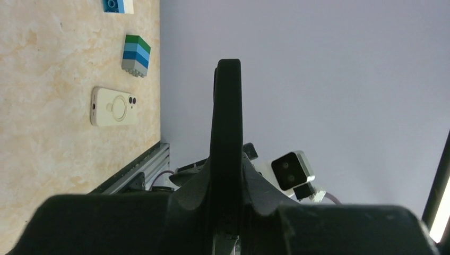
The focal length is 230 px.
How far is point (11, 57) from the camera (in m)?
0.28
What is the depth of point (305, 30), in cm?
71.0
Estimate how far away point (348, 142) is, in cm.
77.8
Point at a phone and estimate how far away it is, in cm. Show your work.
Location: (113, 103)
Edge pixels: (114, 90), (114, 125)
Apparent size = 125 − 90 = 35 px
Real size ≈ 7.5 cm
Depth = focal length × real size / apparent size = 230 × 7.5 / 35 = 49.3 cm
